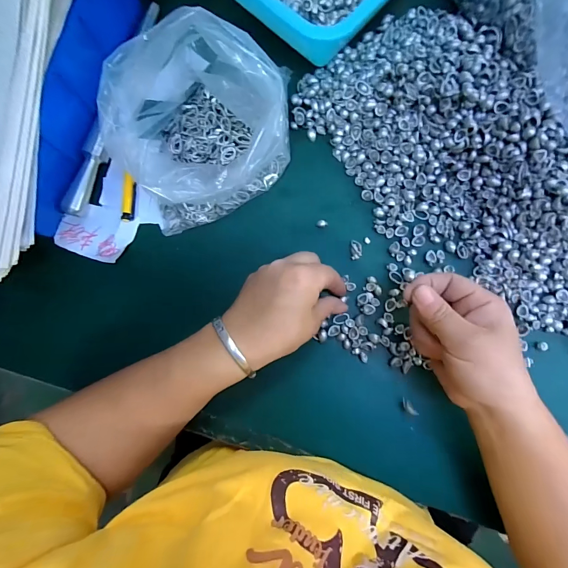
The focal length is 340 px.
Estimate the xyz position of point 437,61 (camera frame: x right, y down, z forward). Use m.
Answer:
(0.142, -0.205, 0.302)

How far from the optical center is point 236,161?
32.3cm

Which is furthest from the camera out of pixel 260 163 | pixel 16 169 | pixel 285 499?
pixel 260 163

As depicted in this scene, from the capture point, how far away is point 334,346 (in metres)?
0.318

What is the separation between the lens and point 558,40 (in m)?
0.287

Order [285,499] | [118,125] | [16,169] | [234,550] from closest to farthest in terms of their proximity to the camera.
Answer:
1. [234,550]
2. [285,499]
3. [16,169]
4. [118,125]

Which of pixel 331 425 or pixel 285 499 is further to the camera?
pixel 331 425

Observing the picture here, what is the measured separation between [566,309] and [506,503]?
0.593 feet

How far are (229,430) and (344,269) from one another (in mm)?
189

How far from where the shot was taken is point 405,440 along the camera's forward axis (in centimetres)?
30.4

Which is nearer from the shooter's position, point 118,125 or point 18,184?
point 18,184

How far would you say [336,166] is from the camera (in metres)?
0.341

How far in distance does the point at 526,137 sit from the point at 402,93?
0.115 meters

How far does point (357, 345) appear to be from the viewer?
0.315 m

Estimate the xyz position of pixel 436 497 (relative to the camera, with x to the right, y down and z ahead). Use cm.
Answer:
(14.0, 19.5, 29.9)

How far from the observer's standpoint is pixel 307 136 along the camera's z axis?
0.343m

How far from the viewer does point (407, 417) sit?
30.7 centimetres

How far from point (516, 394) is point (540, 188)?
190 millimetres

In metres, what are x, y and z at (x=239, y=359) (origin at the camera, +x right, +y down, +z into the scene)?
(-0.032, 0.056, 0.250)

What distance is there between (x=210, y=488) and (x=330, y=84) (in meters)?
0.352

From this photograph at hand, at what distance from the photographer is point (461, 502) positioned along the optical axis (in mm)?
298

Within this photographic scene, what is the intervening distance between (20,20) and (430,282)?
34.3 centimetres

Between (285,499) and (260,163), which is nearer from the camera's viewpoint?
(285,499)
